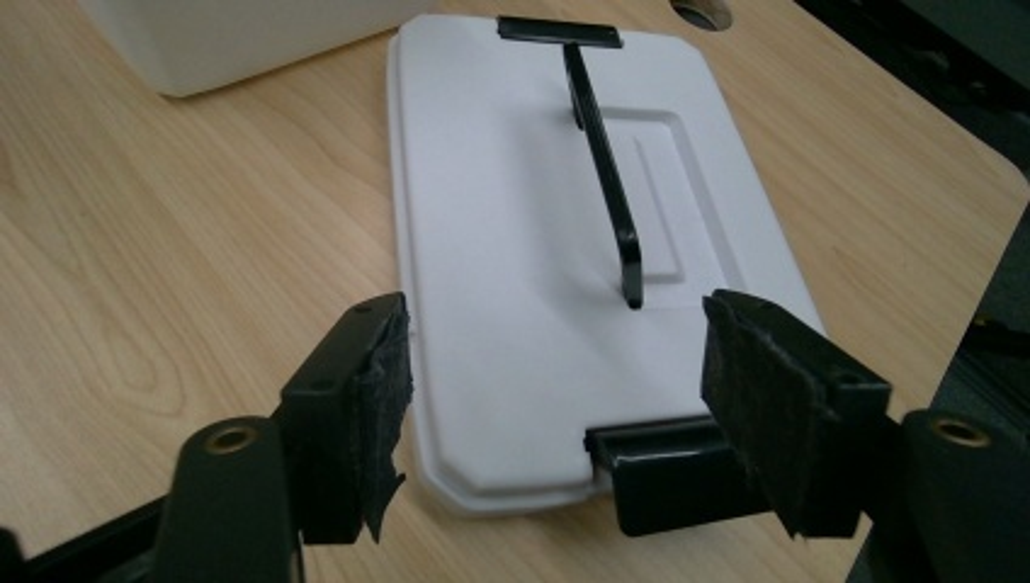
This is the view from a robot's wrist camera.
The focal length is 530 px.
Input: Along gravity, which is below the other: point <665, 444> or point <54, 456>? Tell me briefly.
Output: The one that's lower is point <54, 456>.
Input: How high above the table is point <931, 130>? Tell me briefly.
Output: Relative to the table, the height of point <931, 130> is 0.0cm.
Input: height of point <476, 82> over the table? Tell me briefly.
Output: Point <476, 82> is 2.7cm above the table.
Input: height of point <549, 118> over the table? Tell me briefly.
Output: Point <549, 118> is 2.7cm above the table.
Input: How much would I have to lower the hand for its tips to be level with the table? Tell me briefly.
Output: To bring its tips level with the table, the hand must descend 10.6cm.
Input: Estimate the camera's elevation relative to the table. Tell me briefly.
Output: The lens's height over the table is 20.4cm.
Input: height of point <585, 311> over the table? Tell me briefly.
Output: Measured up from the table, point <585, 311> is at 2.8cm.
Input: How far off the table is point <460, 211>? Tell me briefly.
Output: Measured up from the table, point <460, 211> is at 2.7cm.
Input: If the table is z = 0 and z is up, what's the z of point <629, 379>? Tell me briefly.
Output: Relative to the table, the height of point <629, 379> is 2.9cm.
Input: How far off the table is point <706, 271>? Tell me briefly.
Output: Point <706, 271> is 2.2cm above the table.
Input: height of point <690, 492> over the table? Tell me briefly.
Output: Point <690, 492> is 3.8cm above the table.
